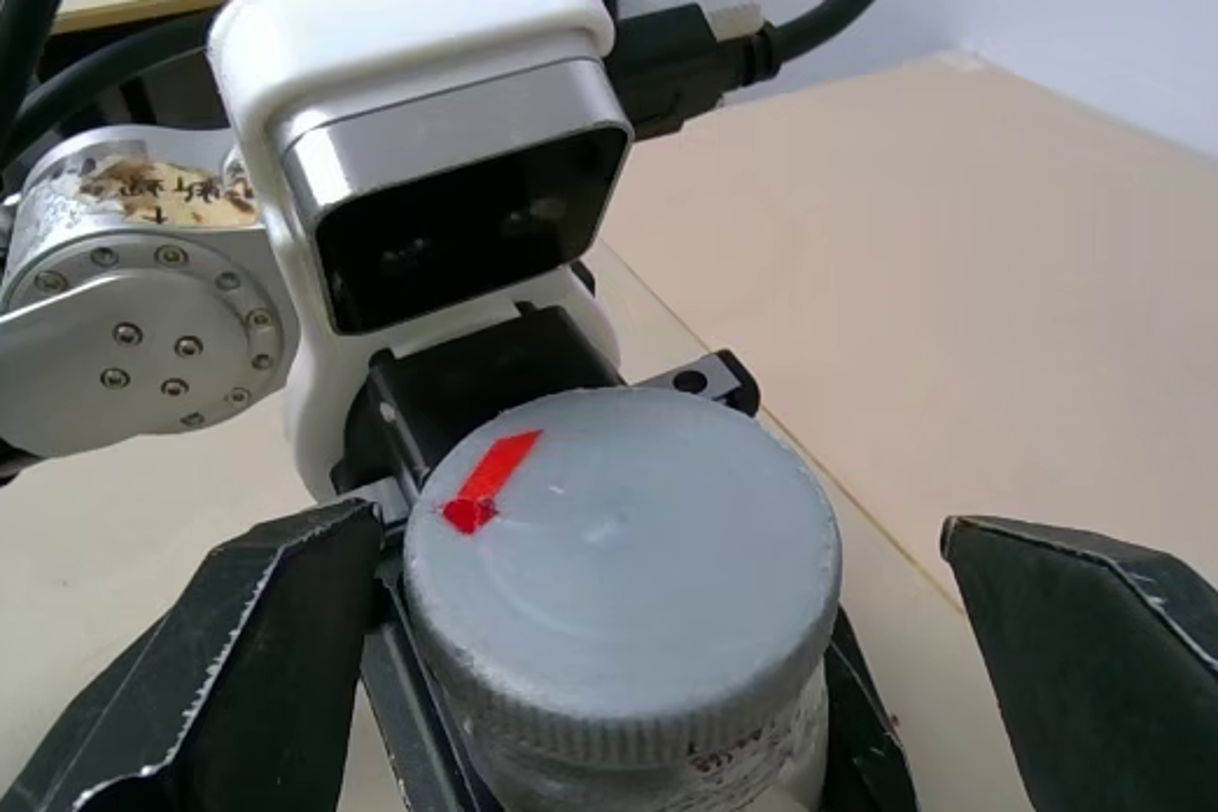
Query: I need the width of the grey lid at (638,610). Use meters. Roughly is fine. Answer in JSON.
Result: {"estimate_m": 0.05}
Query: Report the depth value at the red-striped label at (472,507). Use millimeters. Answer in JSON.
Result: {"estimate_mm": 104}
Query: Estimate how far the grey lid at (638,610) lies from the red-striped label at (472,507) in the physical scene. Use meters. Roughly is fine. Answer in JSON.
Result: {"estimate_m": 0.02}
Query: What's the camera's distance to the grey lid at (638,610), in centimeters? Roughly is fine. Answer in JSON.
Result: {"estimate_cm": 9}
